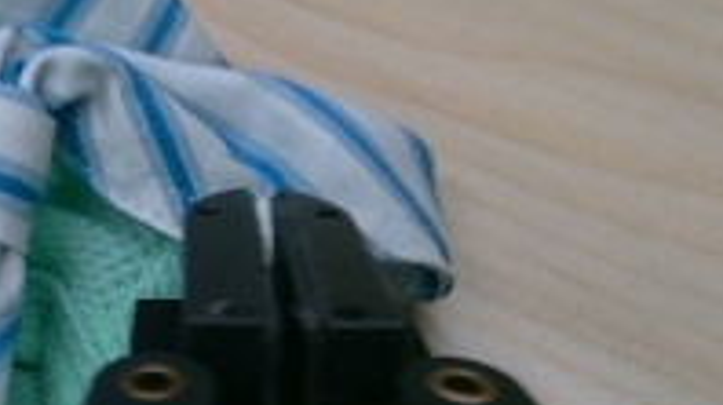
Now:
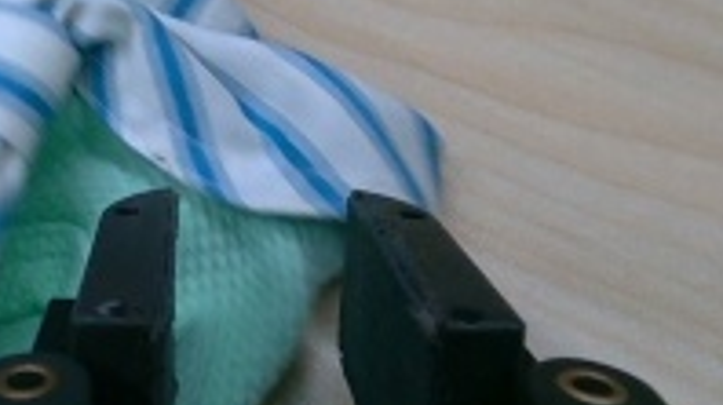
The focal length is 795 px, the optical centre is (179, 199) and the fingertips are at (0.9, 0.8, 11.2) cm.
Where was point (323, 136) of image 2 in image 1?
[318, 172]
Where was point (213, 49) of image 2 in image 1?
[192, 87]
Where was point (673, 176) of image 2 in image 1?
[688, 218]
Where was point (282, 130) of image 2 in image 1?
[274, 166]
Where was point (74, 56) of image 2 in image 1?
[50, 123]
